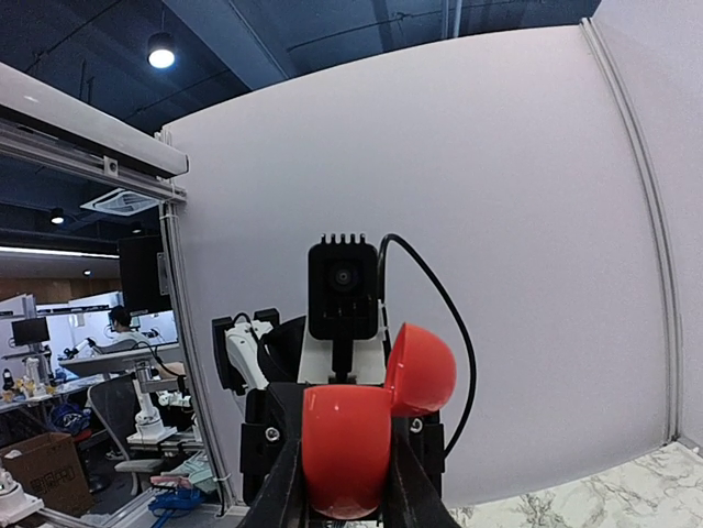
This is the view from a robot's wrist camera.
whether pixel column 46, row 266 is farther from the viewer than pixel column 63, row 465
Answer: Yes
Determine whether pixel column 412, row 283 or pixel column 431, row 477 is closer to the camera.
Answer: pixel column 431, row 477
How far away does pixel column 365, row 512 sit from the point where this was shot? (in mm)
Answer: 72
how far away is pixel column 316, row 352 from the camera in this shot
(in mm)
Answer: 201
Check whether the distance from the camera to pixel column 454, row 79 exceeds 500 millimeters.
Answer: Yes
